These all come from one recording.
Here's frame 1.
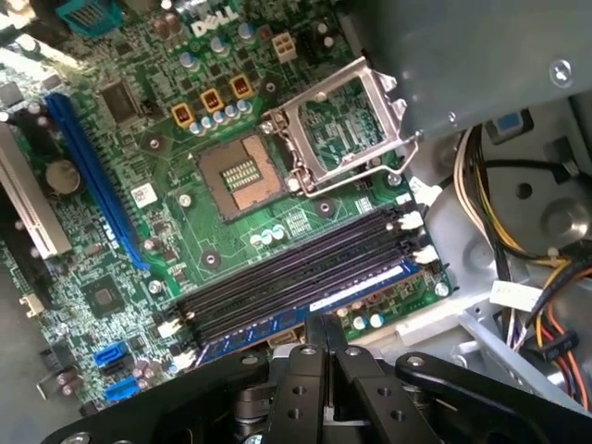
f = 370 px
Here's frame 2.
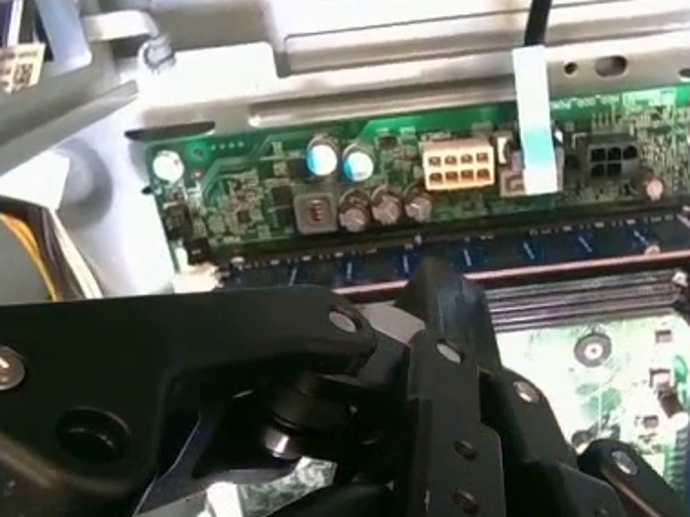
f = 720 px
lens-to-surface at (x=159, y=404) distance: 0.078 meters
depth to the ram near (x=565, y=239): 0.188 meters
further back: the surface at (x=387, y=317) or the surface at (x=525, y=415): The surface at (x=387, y=317)
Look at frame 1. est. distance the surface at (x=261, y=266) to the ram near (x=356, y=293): 0.058 meters
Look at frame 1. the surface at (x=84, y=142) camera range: 0.207 meters
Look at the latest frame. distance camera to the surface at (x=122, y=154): 0.217 meters
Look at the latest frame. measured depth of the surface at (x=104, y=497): 0.066 meters
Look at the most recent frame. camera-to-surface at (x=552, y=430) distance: 0.111 meters
